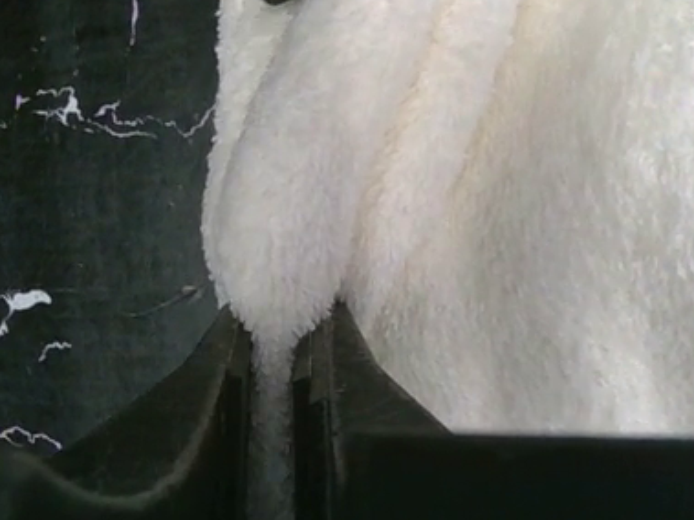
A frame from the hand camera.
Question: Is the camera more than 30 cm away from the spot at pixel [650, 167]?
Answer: no

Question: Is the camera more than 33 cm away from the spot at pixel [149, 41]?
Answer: no

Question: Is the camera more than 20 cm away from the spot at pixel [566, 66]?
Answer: no

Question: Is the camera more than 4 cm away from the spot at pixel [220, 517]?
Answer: yes

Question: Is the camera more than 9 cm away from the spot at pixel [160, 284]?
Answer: yes

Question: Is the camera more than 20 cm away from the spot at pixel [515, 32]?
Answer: no

